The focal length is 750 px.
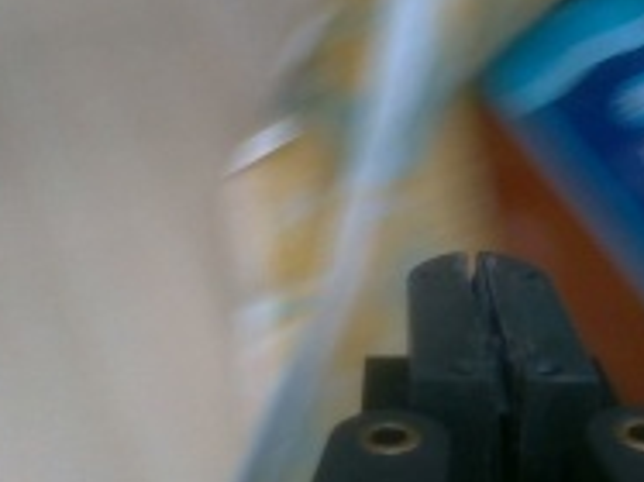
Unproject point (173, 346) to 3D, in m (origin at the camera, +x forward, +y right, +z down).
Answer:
(0.240, -0.045, 0.033)

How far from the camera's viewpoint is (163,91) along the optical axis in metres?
0.291

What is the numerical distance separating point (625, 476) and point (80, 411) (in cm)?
20.3

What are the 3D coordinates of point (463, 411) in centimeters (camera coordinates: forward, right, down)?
(7.4, 1.4, 1.7)

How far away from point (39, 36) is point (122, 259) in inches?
4.54

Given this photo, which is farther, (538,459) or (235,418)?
(235,418)

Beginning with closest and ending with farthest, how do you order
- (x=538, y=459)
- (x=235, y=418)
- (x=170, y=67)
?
(x=538, y=459), (x=235, y=418), (x=170, y=67)

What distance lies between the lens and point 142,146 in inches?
11.02

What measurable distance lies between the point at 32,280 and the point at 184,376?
6.6 cm

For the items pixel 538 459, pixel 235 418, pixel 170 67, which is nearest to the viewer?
pixel 538 459

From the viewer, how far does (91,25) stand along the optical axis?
314 millimetres

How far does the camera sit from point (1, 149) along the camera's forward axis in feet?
0.950

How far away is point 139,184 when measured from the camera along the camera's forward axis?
272 millimetres

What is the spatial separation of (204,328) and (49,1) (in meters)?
0.169

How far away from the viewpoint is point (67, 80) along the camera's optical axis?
0.302 m

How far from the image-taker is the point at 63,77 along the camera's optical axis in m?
0.303

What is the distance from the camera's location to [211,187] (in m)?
0.266

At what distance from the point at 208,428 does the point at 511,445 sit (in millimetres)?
162

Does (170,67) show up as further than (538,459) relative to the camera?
Yes

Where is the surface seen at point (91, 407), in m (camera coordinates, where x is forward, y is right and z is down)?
(0.234, -0.069, 0.051)

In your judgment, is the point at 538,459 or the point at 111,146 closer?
the point at 538,459

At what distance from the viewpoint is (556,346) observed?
78 millimetres

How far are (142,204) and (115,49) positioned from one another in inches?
2.96
